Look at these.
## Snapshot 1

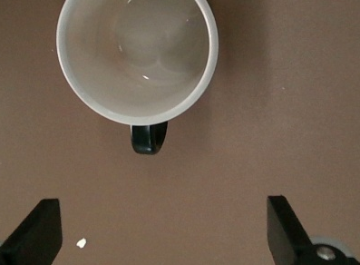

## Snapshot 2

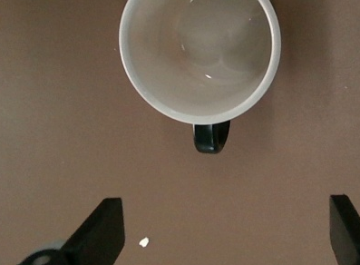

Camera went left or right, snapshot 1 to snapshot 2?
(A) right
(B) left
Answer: B
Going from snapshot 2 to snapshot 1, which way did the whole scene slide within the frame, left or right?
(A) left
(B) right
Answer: A
